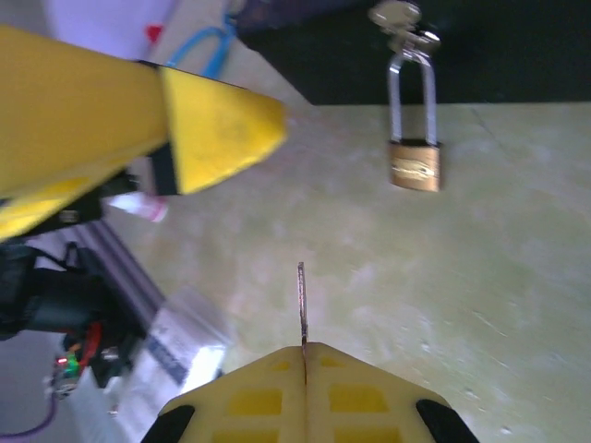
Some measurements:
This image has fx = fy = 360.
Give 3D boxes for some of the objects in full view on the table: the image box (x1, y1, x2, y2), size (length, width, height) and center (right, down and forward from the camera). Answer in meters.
- brass padlock: [389, 48, 440, 192], [0.054, 0.027, 0.051], [0.066, -0.048, 0.194] m

